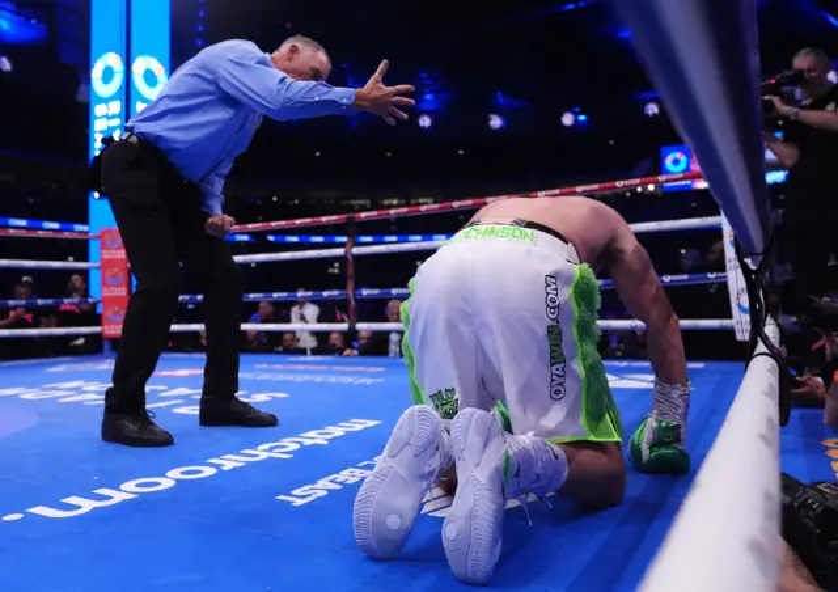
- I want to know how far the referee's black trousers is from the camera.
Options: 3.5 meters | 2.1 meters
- 3.5 meters
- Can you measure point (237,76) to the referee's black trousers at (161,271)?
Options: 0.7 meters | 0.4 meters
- 0.7 meters
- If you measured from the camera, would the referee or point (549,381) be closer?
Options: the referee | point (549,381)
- point (549,381)
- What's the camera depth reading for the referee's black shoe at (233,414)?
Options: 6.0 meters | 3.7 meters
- 3.7 meters
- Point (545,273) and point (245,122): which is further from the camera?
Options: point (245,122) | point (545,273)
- point (245,122)
